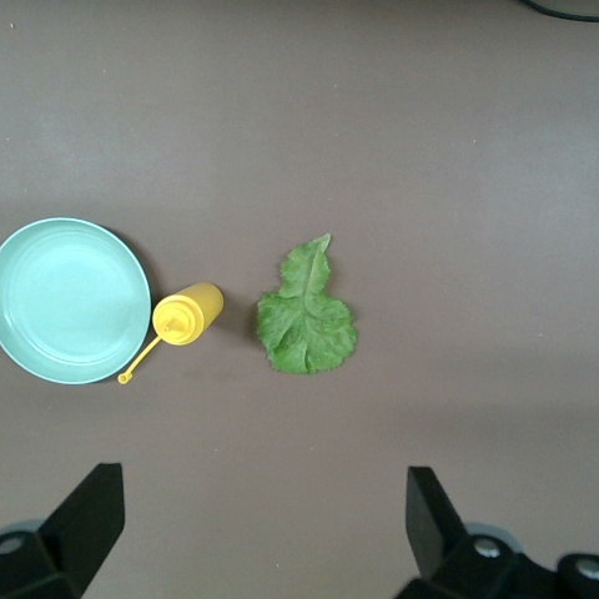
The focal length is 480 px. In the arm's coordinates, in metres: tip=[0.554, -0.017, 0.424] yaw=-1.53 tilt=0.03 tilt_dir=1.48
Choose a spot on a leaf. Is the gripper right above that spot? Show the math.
Leaf: pixel (305, 330)
Spot straight below the gripper: (298, 313)
Offset right in the image ≈ 0.007 m
Offset up in the image ≈ -0.021 m
Image right, in the arm's axes = (cos(yaw), sin(yaw)) = (cos(-1.53), sin(-1.53)) = (0.041, -0.999)
Image up, in the arm's axes = (-sin(yaw), cos(yaw)) = (0.999, 0.041)
Move = offset right · image right + offset up · image up = 0.007 · (0.041, -0.999) + (-0.021) · (0.999, 0.041) = (-0.021, -0.008) m
Goal = tip + move = (0.554, -0.017) + (-0.021, -0.008) = (0.533, -0.025) m
Length of the move = √((-0.021)² + (-0.008)²) = 0.022 m
Lined up (within 0.02 m)? 0.022 ≥ 0.02, so no
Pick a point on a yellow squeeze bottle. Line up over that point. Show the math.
Yellow squeeze bottle: pixel (186, 312)
Spot straight below the gripper: (298, 313)
Offset right in the image ≈ -0.097 m
Offset up in the image ≈ 0.020 m
Image right, in the arm's axes = (cos(yaw), sin(yaw)) = (cos(-1.53), sin(-1.53)) = (0.041, -0.999)
Image up, in the arm's axes = (-sin(yaw), cos(yaw)) = (0.999, 0.041)
Move = offset right · image right + offset up · image up = -0.097 · (0.041, -0.999) + 0.020 · (0.999, 0.041) = (0.016, 0.098) m
Goal = tip + move = (0.554, -0.017) + (0.016, 0.098) = (0.570, 0.081) m
Length of the move = √(0.016² + 0.098²) = 0.099 m
Lined up already (within 0.02 m)? 0.099 ≥ 0.02, so no
